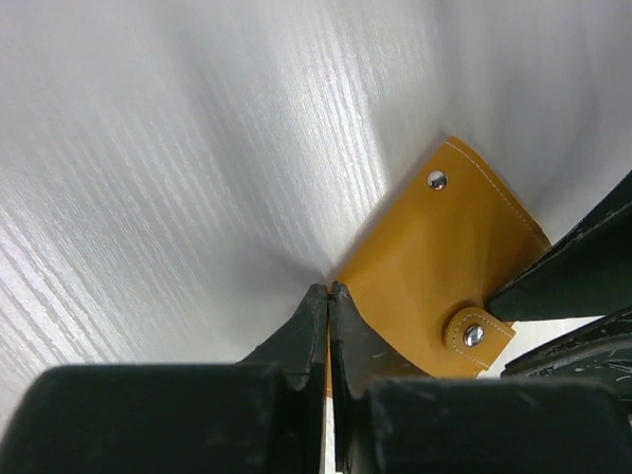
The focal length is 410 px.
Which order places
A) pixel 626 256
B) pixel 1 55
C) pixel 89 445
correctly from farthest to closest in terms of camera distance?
1. pixel 626 256
2. pixel 1 55
3. pixel 89 445

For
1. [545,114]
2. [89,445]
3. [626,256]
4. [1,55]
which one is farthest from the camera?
[545,114]

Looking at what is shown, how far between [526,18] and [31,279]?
183mm

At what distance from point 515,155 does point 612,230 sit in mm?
47

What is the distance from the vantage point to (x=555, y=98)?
0.523ft

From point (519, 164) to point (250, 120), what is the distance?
0.356 feet

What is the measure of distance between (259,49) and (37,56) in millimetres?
57

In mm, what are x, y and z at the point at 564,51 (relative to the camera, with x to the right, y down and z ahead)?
(95, -71, 154)

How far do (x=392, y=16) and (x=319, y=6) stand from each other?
2.4 centimetres

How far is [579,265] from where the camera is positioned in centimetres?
14.1

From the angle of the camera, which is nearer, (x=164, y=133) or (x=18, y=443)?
(x=18, y=443)

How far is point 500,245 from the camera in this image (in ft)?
0.530

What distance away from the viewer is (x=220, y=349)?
0.483 ft

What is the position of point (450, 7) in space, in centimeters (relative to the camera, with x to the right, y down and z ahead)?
(4.4, -7.6, 13.5)

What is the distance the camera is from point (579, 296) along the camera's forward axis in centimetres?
14.9

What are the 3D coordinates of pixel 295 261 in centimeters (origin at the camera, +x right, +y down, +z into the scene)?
(-0.7, 0.9, 14.6)

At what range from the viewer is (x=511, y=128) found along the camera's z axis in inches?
6.20

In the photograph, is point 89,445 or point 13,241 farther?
point 13,241

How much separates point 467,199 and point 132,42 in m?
0.119

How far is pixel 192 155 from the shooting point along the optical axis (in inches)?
4.89

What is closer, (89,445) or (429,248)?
(89,445)

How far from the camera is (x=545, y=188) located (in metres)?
0.172

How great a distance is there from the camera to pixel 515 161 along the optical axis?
16.3 centimetres
